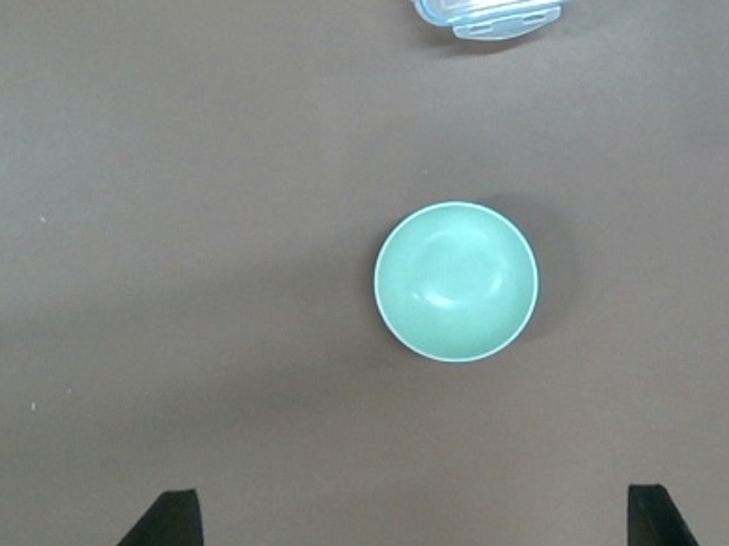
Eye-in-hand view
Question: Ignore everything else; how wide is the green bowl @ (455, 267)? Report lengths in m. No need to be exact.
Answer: That'd be about 0.14 metres.

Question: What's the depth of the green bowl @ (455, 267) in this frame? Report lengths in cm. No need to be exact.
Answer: It's roughly 64 centimetres from the lens.

